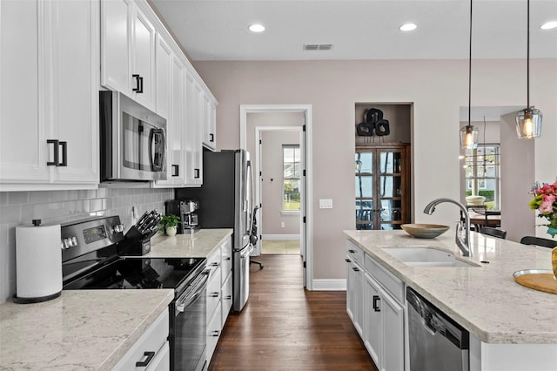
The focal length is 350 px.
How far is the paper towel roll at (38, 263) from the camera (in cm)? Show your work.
Opposite edges: (38, 225), (38, 301)
Actual span ≈ 29.0 cm
Apparent span = 301 - 225 = 76 px
Depth = focal length × actual span / apparent span = 350 × 29.0 / 76 = 133.6 cm
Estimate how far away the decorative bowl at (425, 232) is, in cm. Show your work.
Opposite edges: (401, 226), (449, 228)
Actual span ≈ 38.7 cm
Apparent span = √((449 - 401)² + (228 - 226)²) = 48 px
Depth = focal length × actual span / apparent span = 350 × 38.7 / 48 = 282.2 cm
